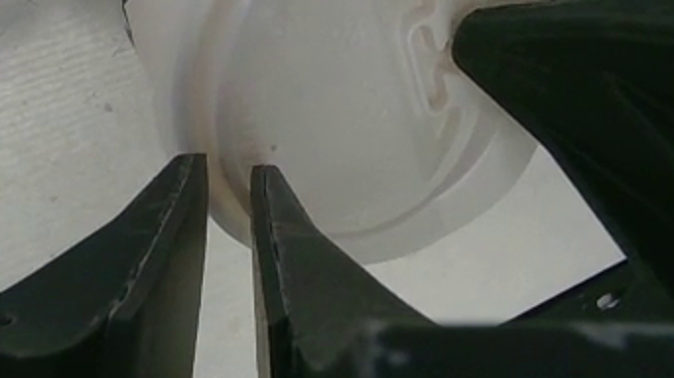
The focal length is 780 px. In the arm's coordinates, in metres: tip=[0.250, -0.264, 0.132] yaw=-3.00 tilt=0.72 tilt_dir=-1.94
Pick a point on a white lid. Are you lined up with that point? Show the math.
White lid: at (337, 87)
Going straight down, the gripper lands at: (219, 169)
Error right in the image ≈ 0.023 m
Error up in the image ≈ 0.015 m
Image right, in the arm's axes = (cos(yaw), sin(yaw)) = (cos(-3.00), sin(-3.00)) = (-0.990, -0.141)
Image up, in the arm's axes = (-sin(yaw), cos(yaw)) = (0.141, -0.990)
Move = error right × image right + error up × image up = 0.023 × (-0.990, -0.141) + 0.015 × (0.141, -0.990) = (-0.021, -0.018) m
Target = tip + move = (0.250, -0.264) + (-0.021, -0.018) = (0.229, -0.282) m
Distance to move = √((-0.021)² + (-0.018)²) = 0.028 m
Lined up (within 0.02 m)? 0.028 ≥ 0.02, so no
